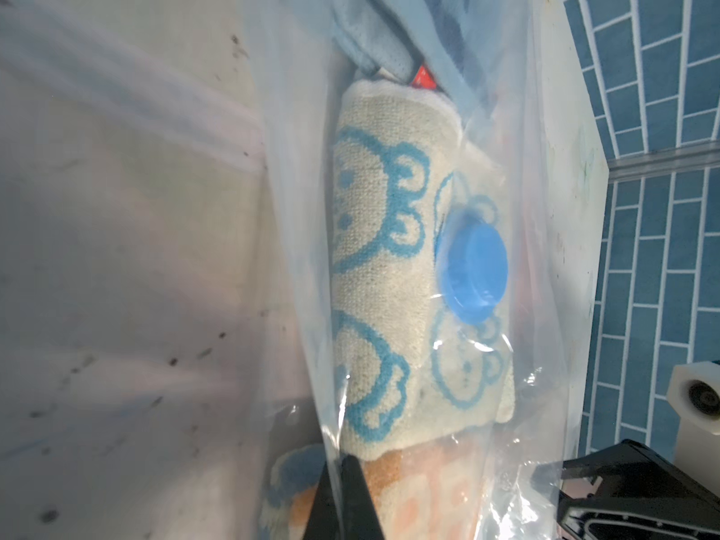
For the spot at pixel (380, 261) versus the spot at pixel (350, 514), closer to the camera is the spot at pixel (350, 514).
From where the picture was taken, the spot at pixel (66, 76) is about 6.8 cm away.
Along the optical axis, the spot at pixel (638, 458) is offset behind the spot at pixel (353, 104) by 10.6 cm.
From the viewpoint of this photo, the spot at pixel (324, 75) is 11.5 cm away.
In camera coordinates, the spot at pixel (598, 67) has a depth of 46.0 cm.
